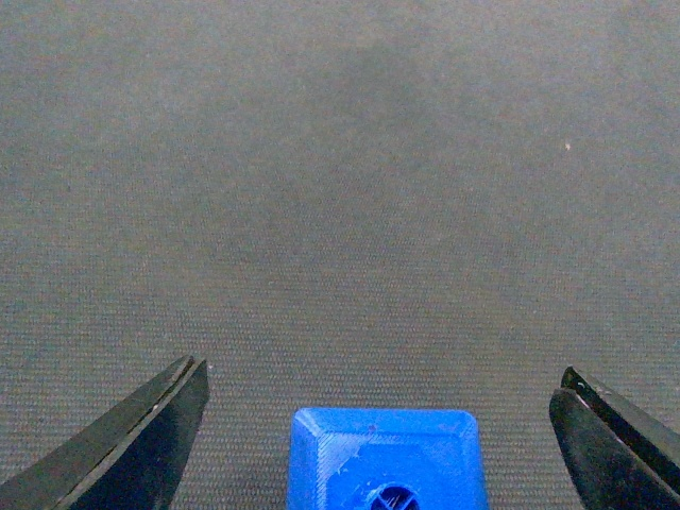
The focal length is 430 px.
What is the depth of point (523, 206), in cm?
23.4
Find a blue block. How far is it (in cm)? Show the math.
Position in the image: (357, 459)
Opposite edges: (289, 459), (481, 459)
Size in pixels = 481 - 289 = 192 px
Physical size ≈ 4.4 cm
Distance from the camera = focal length · physical size / size in pixels = 430 · 4.4 / 192 = 9.9 cm
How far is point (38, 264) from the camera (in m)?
0.198
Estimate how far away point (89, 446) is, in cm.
6.9
